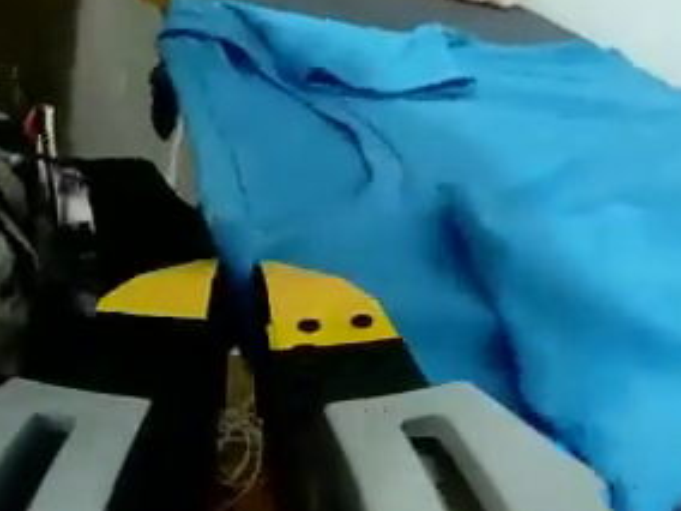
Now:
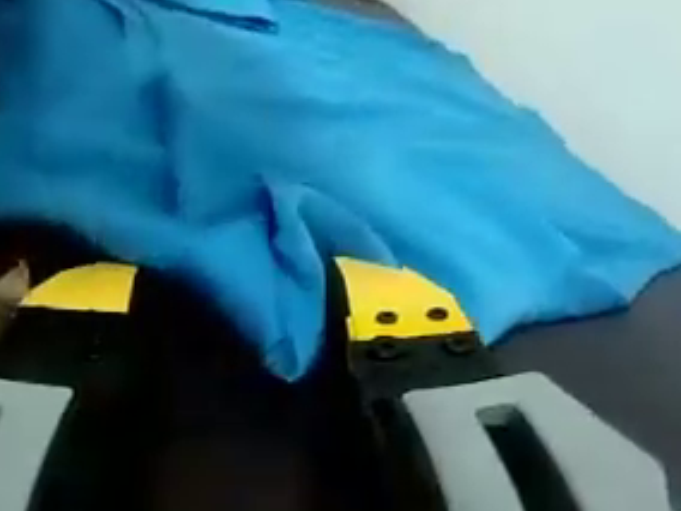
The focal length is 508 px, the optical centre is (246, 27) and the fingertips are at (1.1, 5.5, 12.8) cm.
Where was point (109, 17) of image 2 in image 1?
[339, 135]
